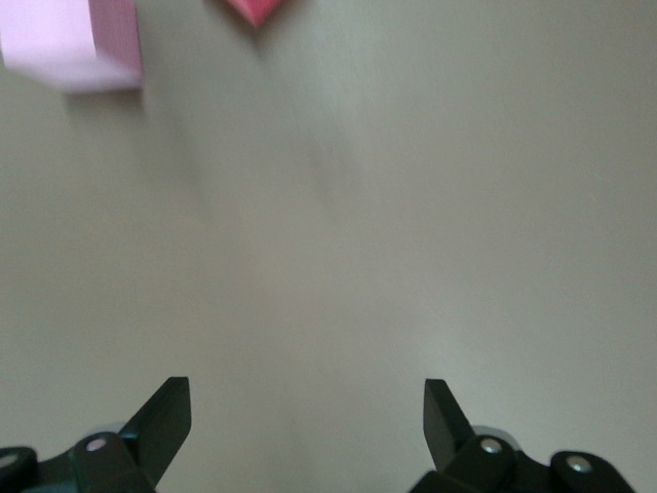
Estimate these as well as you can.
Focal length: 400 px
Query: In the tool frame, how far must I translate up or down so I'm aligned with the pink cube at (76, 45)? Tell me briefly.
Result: It's 18.5 cm up.
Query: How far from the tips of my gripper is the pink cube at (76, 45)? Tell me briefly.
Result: That's about 26.2 cm.
